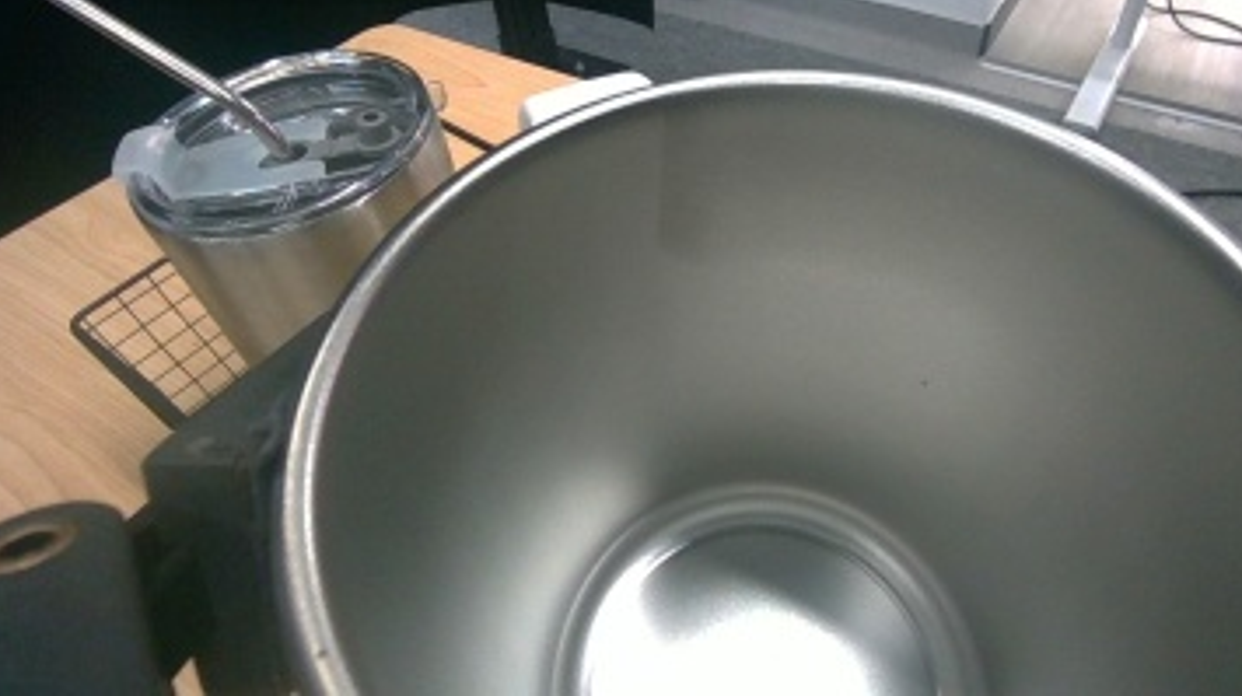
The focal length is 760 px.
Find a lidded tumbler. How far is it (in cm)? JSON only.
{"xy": [288, 208], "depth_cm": 20.5}
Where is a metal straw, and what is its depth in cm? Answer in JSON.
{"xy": [159, 54], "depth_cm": 20.6}
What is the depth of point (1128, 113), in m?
1.632
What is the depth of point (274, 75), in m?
0.240
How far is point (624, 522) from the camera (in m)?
0.113
